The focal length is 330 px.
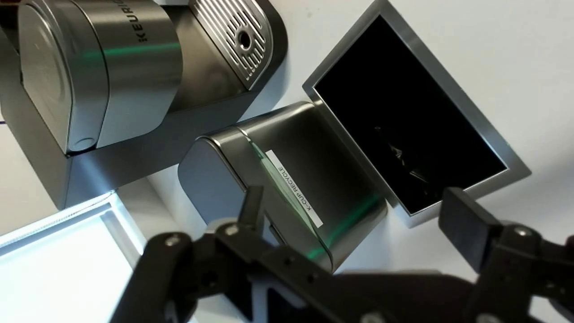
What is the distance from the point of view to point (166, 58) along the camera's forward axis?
385 mm

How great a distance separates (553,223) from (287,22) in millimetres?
455

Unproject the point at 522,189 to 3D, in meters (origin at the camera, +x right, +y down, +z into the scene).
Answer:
(0.283, 0.032, 0.400)

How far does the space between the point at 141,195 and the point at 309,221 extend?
783 mm

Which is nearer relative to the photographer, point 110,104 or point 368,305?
point 368,305

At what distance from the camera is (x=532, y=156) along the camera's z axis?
1.253 ft

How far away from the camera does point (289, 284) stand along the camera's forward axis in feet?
0.272

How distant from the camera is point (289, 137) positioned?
1.558 ft

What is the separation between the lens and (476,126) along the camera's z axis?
0.408 metres

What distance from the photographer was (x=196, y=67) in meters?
0.545

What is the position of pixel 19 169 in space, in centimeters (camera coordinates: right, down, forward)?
(-73.1, 1.9, 89.6)

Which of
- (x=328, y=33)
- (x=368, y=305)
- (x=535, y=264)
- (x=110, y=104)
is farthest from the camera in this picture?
(x=328, y=33)

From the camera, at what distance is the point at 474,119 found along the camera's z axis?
40.6 centimetres

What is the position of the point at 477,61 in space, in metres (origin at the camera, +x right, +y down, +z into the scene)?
(0.220, -0.118, 0.384)

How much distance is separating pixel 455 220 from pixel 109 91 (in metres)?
0.356

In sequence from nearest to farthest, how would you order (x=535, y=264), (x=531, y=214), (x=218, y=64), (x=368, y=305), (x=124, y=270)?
(x=368, y=305)
(x=535, y=264)
(x=531, y=214)
(x=218, y=64)
(x=124, y=270)

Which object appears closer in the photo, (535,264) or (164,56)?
(535,264)

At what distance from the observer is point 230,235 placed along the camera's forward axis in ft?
0.370

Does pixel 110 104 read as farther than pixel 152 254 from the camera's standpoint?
Yes

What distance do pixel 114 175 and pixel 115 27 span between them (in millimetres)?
272

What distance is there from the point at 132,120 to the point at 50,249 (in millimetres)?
735

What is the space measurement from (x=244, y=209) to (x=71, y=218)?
1046 mm

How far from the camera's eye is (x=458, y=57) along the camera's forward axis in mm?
394
